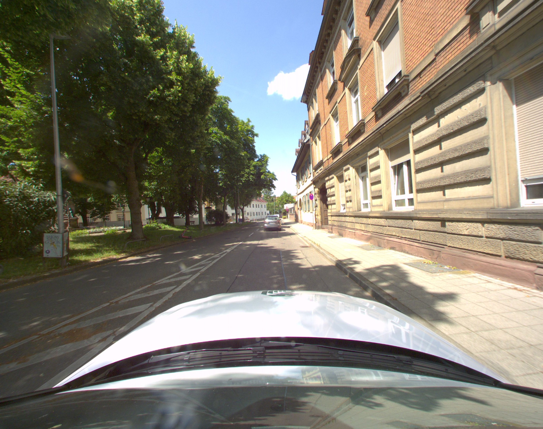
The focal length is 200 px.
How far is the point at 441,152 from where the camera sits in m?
4.76

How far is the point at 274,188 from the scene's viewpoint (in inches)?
1284

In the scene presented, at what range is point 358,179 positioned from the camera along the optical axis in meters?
9.44

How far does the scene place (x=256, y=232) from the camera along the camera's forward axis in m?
19.0

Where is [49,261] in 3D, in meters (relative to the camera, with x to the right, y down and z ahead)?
(-8.39, 1.78, 7.54)

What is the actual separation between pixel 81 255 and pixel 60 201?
259cm

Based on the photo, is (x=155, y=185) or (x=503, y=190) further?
(x=155, y=185)

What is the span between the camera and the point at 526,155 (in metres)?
3.36

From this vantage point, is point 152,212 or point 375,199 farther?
point 152,212

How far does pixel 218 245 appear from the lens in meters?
11.4

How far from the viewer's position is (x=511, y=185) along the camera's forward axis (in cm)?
354

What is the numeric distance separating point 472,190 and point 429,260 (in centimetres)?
203

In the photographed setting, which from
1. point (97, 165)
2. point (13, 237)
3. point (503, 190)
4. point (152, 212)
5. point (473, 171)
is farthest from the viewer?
point (152, 212)

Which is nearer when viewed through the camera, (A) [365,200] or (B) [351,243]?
(B) [351,243]

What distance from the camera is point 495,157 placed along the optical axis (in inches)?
140

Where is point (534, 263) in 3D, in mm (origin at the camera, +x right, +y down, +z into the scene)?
(4012, 768, 3143)

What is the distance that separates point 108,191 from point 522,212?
18.8 m

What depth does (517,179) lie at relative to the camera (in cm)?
352

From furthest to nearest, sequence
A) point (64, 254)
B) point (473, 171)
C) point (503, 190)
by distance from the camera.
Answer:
point (64, 254)
point (473, 171)
point (503, 190)

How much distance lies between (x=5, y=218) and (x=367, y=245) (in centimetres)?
1367

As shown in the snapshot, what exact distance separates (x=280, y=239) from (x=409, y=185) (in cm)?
840

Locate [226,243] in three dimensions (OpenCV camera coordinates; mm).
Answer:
(-2948, 1802, 12346)

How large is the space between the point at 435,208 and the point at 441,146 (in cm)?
144
